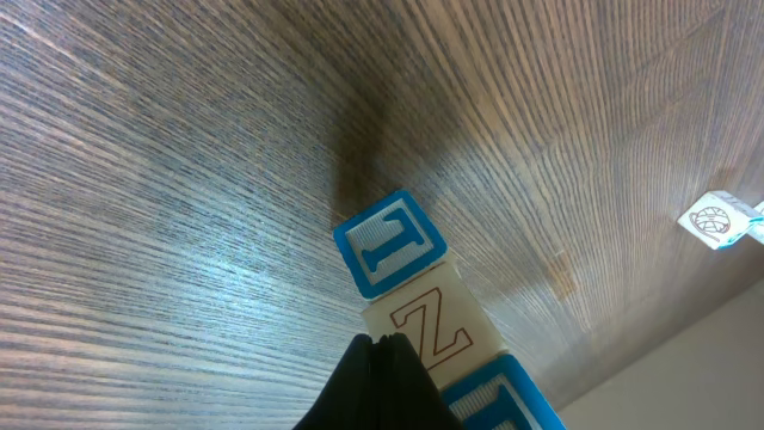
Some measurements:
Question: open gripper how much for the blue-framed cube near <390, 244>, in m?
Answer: about 0.029 m

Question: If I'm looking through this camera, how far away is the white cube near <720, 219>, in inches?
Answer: about 10.4 in

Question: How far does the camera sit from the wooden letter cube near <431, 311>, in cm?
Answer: about 10.7 cm

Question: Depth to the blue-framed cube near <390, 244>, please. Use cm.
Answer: about 11.8 cm

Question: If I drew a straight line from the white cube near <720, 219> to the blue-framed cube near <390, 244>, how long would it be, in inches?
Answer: about 10.7 in

